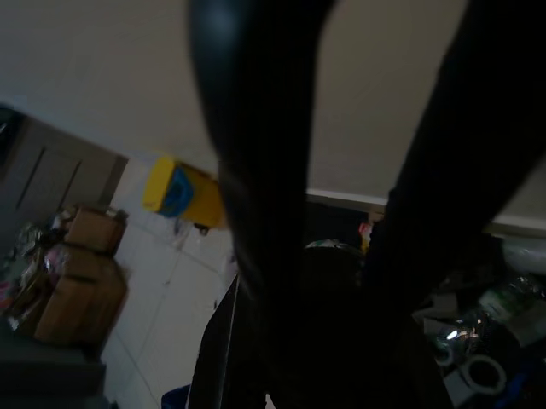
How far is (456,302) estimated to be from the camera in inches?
24.72

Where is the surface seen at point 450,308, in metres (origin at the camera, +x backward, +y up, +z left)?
(-0.630, -0.199, -0.324)

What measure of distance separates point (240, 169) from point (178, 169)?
3.974ft

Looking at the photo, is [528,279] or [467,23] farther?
[528,279]

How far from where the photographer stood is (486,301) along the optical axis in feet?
1.903

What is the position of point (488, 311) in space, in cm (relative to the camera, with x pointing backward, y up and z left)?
(-57.9, -18.7, -36.2)

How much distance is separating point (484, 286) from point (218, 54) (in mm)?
693

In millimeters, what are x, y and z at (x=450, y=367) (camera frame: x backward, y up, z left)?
(-604, -294, -310)

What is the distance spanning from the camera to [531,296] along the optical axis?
55.5 centimetres

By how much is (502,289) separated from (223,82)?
0.673 metres

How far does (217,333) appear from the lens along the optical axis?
0.068 metres

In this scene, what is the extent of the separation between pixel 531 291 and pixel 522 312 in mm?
36

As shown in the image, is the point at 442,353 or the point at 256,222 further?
the point at 442,353

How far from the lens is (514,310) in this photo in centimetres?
55.6

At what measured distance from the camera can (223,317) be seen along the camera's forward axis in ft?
0.233

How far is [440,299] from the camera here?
2.113ft

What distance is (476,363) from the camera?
0.582 metres

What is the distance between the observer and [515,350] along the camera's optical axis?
1.833ft
